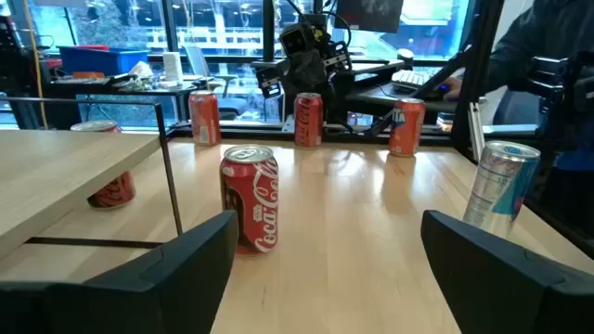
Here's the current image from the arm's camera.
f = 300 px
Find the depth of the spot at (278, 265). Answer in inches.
13.7 inches

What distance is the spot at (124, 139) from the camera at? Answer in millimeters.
293 millimeters

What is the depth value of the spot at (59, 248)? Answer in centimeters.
36.6 centimeters

